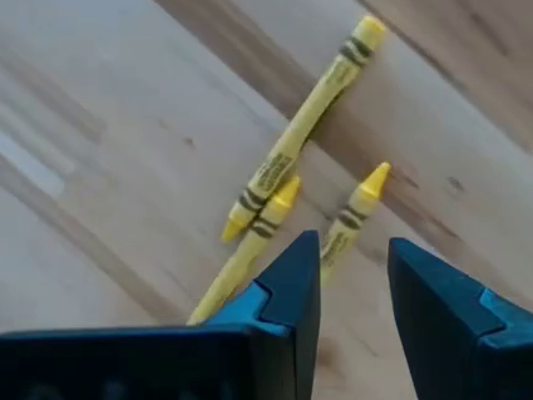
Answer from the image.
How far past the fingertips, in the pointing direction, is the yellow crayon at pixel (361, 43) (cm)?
3.9 centimeters
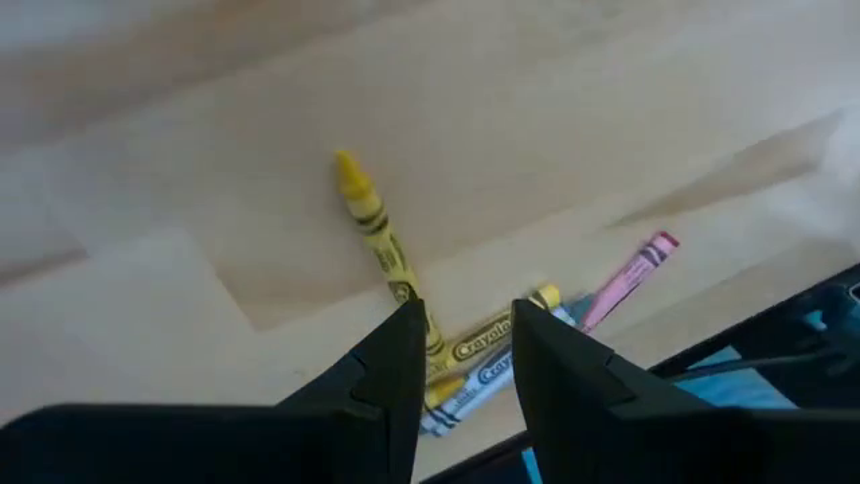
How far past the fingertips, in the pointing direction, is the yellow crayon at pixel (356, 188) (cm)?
2.0 centimeters
